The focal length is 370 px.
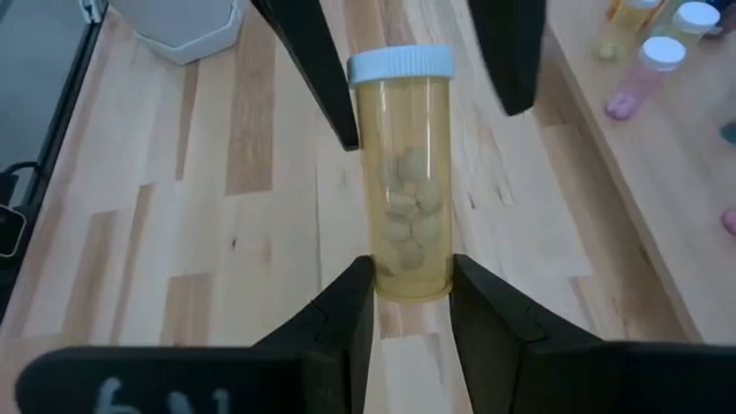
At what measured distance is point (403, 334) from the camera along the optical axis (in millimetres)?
287

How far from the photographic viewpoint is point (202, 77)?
0.43 meters

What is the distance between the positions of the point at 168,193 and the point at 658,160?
1.406ft

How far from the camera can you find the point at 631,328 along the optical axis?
10.89 inches

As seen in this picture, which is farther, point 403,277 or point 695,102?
point 695,102

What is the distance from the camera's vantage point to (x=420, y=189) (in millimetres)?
89

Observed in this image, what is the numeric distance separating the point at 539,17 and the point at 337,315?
83 millimetres

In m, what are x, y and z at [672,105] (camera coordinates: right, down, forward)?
(0.251, -0.088, 0.309)

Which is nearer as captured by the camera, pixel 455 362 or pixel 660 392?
pixel 660 392

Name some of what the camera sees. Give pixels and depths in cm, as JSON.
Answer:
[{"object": "yellow pill bottle", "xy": [401, 173], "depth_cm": 8.8}]

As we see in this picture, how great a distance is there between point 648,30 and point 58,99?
2.073ft

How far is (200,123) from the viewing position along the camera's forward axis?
398mm

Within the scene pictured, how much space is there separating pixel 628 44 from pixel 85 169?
1.796 feet

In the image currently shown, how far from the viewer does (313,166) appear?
0.36 m

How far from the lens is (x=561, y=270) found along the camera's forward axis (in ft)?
0.98

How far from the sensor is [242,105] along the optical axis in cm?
40.6

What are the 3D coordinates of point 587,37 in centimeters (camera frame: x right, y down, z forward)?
(20.3, -16.4, 35.1)

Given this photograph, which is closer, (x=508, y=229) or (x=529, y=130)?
(x=508, y=229)
